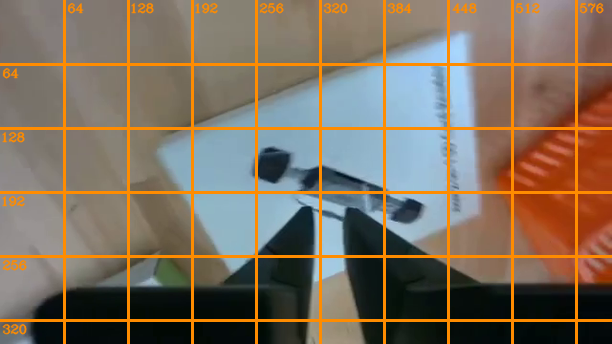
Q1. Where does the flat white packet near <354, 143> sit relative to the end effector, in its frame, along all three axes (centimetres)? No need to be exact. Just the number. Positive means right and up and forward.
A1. [+1, +2, +3]

